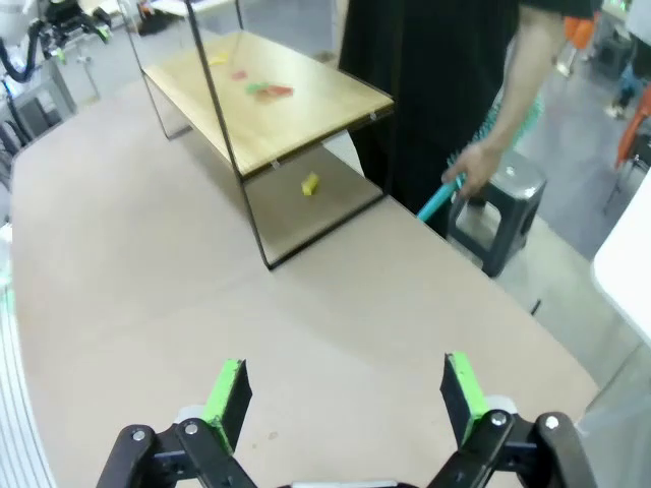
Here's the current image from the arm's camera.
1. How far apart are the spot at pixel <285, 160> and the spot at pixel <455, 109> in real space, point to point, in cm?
about 40.1 cm
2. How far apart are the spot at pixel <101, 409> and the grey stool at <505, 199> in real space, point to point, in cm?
about 125.0 cm
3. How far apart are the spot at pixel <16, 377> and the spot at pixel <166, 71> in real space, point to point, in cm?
about 64.7 cm
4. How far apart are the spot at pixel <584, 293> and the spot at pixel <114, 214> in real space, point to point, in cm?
about 168.0 cm
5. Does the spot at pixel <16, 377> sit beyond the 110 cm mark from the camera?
no
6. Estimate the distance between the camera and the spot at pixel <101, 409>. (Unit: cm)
about 36.0 cm
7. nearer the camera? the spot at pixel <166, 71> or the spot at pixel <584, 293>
the spot at pixel <166, 71>
